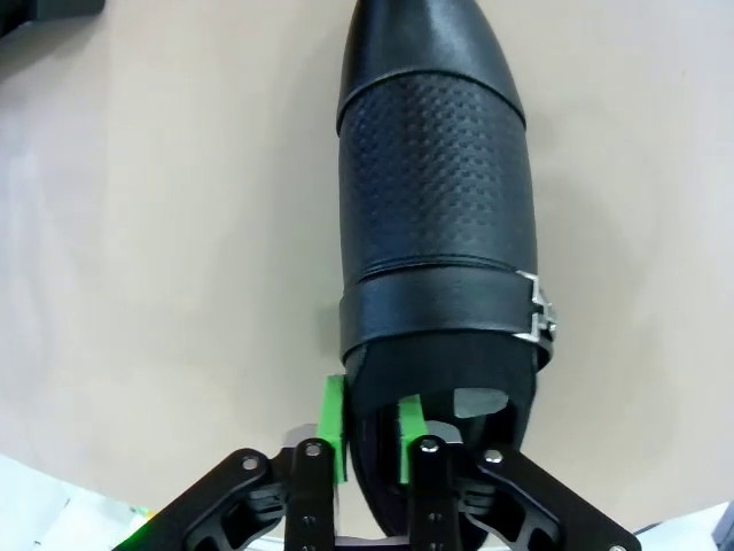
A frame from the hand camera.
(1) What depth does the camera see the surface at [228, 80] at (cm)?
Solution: 19.7 cm
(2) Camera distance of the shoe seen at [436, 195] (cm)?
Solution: 12.8 cm
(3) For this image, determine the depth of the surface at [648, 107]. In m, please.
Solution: 0.172 m
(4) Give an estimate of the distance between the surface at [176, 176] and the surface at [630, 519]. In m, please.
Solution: 0.408 m
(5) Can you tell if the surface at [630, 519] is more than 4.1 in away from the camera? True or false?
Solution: true
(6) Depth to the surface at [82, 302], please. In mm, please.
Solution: 250 mm
